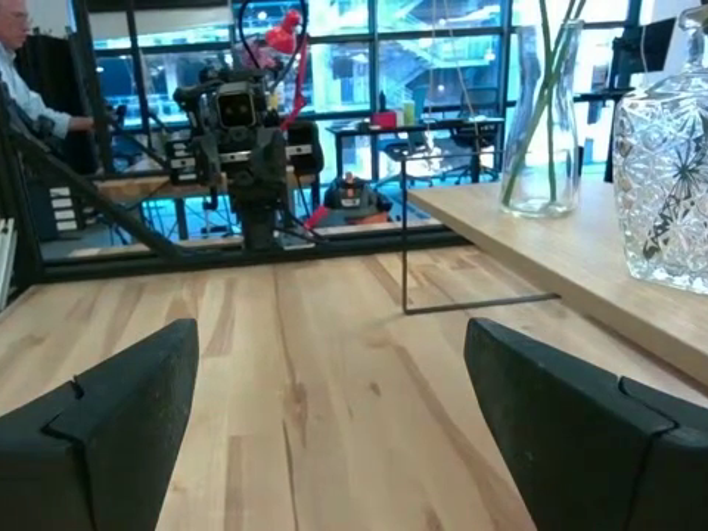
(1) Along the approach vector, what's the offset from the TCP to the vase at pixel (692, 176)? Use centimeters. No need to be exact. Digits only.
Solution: 12
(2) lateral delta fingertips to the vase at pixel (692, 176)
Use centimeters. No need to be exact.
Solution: right by 17
